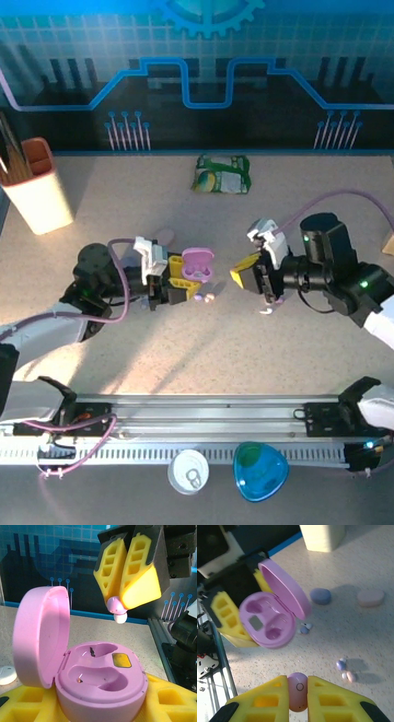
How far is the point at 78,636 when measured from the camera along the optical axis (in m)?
0.552

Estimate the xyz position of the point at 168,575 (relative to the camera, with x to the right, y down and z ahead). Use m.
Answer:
(0.067, -0.046, 0.152)

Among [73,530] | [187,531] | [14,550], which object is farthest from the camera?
[14,550]

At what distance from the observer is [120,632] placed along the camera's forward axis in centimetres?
59.9

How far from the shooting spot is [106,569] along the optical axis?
0.486ft

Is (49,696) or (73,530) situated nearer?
(49,696)

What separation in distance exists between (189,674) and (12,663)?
461mm

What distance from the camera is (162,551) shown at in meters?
0.134

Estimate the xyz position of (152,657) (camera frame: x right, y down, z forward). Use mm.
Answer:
(161, 103, 480)

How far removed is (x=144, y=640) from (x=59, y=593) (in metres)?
0.520

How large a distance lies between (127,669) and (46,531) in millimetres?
720

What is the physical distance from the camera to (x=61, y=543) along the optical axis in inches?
25.50

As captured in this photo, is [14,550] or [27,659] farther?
[14,550]

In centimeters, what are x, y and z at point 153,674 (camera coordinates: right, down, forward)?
(14.4, 13.3, 41.4)

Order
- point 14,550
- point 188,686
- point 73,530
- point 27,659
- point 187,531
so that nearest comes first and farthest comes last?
point 27,659, point 187,531, point 188,686, point 73,530, point 14,550

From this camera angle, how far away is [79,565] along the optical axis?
2.224 feet

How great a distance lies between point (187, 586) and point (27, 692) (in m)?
0.739

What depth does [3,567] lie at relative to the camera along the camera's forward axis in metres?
0.721

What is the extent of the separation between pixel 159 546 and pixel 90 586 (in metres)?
0.599

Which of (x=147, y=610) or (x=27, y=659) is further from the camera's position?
(x=147, y=610)

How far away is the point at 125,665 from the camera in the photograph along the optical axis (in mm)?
74

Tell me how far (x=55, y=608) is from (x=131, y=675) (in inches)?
2.02

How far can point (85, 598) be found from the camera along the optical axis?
738 millimetres
